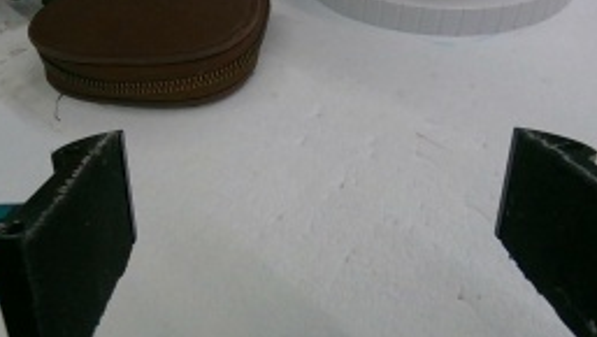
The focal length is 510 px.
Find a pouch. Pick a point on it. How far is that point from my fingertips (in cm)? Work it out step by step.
Where the fingertips would meet: at (315, 217), depth ≈ 11.2 cm
Pouch: at (147, 38), depth ≈ 21.5 cm
Forward = object depth - fingertip depth = 21.5 - 11.2 = 10.3 cm
Right of the fingertips ≈ -6.3 cm
Down from the fingertips ≈ -7.0 cm
Total distance = √(forward² + right² + down²) = √(10.3² + (-6.3)² + (-7.0)²) = 14.0 cm
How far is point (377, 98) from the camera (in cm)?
22.7
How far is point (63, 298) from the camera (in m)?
0.080
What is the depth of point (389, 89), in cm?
23.1
